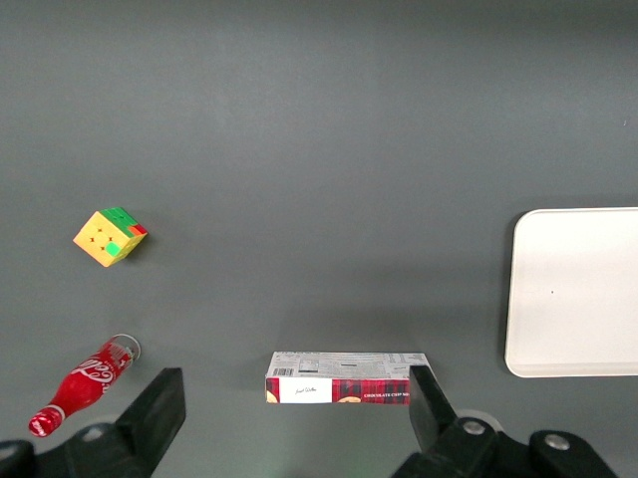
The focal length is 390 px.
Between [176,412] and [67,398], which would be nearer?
[176,412]

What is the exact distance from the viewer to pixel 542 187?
0.55m

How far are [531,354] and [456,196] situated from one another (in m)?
0.28

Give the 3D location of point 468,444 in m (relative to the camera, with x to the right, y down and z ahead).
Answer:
(0.036, 0.050, 0.096)

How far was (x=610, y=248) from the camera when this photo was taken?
22.34 inches

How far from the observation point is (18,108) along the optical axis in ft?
1.76

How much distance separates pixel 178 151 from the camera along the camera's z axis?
0.55 m

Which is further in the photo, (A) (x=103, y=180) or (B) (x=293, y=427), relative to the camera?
(B) (x=293, y=427)

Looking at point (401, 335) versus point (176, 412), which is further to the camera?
point (401, 335)

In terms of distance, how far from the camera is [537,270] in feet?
1.89

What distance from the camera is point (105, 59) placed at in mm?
524

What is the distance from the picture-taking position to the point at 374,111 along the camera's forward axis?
53.4cm

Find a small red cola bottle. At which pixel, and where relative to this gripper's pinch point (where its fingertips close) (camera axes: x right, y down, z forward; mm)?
(81, 382), offset (-290, 122, 318)

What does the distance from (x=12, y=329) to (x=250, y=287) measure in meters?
0.38

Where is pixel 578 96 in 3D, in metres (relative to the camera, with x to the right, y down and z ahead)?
(0.352, -0.204, 0.527)

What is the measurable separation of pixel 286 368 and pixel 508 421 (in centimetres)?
38.1

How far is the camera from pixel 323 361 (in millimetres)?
572

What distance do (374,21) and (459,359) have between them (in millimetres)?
510
